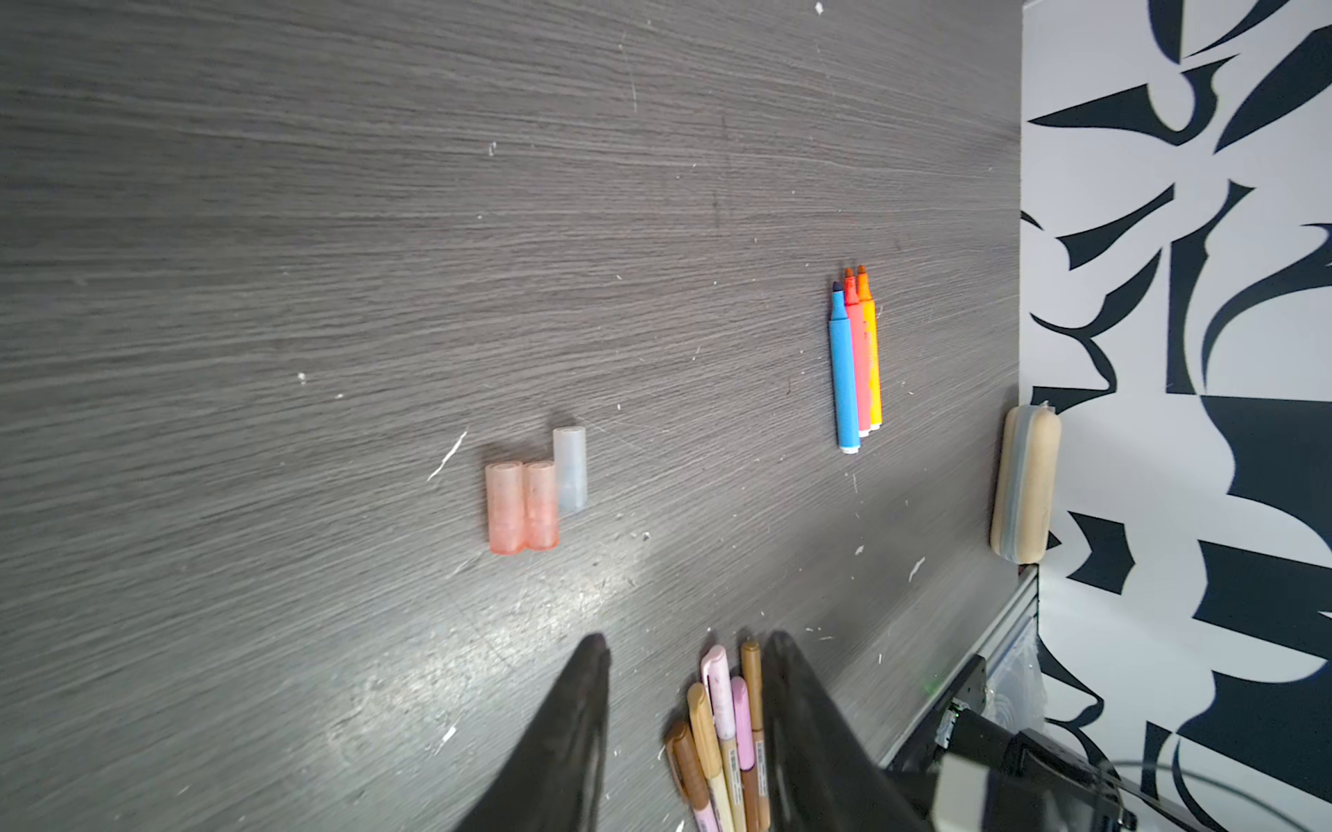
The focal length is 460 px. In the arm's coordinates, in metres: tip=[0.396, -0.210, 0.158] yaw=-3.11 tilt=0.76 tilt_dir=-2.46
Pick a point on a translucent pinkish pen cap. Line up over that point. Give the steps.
Translucent pinkish pen cap: pixel (506, 512)
Where the gripper would land: (489, 515)
Error right in the picture: about 0.006 m
Error up in the picture: about 0.001 m
Picture right, in the arm's axes = (cos(yaw), sin(yaw)) = (cos(-3.11), sin(-3.11)) = (-1.000, -0.032)
Picture up, in the arm's axes = (-sin(yaw), cos(yaw)) = (0.032, -1.000)
Move = error right * picture right + error up * picture up = 0.006 * (-1.000, -0.032) + 0.001 * (0.032, -1.000) = (-0.006, -0.001) m
New position = tip + move = (0.396, -0.210) + (-0.006, -0.001) = (0.390, -0.211) m
Length of the move = sqrt((-0.006)^2 + (-0.001)^2) = 0.006 m
Lined up already (within 0.02 m)? 0.006 < 0.02, so yes
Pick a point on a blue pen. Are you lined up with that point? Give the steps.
Blue pen: pixel (839, 324)
Where the gripper would land: (489, 515)
Error right in the picture: about 0.250 m
Error up in the picture: about 0.092 m
Picture right, in the arm's axes = (cos(yaw), sin(yaw)) = (cos(-3.11), sin(-3.11)) = (-1.000, -0.032)
Picture up, in the arm's axes = (-sin(yaw), cos(yaw)) = (0.032, -1.000)
Move = error right * picture right + error up * picture up = 0.250 * (-1.000, -0.032) + 0.092 * (0.032, -1.000) = (-0.247, -0.100) m
New position = tip + move = (0.396, -0.210) + (-0.247, -0.100) = (0.149, -0.310) m
Length of the move = sqrt((-0.247)^2 + (-0.100)^2) = 0.266 m
Lined up (within 0.02 m)? 0.266 >= 0.02, so no
